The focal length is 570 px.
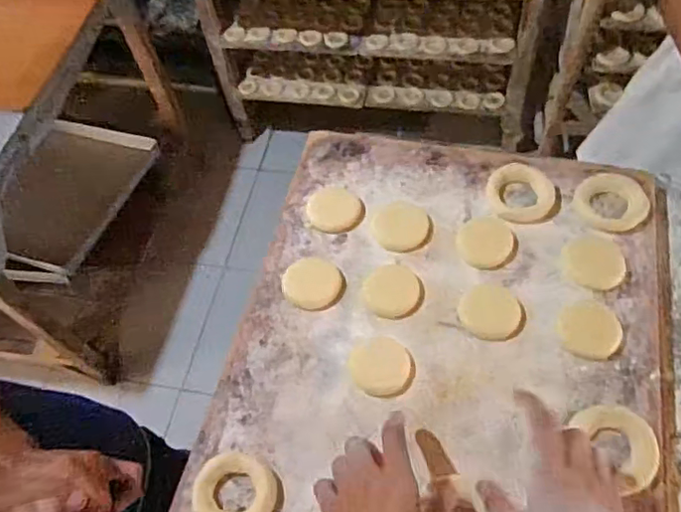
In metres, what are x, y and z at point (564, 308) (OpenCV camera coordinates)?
(0.235, 0.055, 0.596)

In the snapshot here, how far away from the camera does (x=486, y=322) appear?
0.60 metres

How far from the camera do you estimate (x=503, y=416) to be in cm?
54.7

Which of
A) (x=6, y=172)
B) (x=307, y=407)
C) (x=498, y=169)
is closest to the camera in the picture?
(x=307, y=407)

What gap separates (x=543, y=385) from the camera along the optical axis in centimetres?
55.8

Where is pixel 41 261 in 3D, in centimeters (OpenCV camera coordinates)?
(-78.9, 1.6, 151.4)

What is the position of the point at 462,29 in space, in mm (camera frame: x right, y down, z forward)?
(343, -639, 1612)

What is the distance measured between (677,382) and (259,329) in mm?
436

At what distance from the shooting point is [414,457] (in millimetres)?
536

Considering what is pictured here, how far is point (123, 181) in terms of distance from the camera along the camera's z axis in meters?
1.69

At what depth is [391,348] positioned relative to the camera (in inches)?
23.60

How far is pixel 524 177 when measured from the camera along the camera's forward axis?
26.62 inches

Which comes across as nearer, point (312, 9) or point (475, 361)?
point (475, 361)

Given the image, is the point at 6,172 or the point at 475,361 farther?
the point at 6,172

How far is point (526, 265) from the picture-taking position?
631mm

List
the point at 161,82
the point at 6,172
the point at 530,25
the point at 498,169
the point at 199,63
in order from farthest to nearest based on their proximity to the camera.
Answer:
1. the point at 199,63
2. the point at 161,82
3. the point at 530,25
4. the point at 6,172
5. the point at 498,169

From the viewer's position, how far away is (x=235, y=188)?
6.276 feet

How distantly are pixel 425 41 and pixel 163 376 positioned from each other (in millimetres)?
1255

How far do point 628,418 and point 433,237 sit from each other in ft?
0.89

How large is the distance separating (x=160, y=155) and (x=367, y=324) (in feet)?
4.43

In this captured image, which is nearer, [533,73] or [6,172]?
[6,172]

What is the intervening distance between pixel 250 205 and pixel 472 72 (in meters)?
0.82

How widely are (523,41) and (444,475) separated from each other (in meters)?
1.38
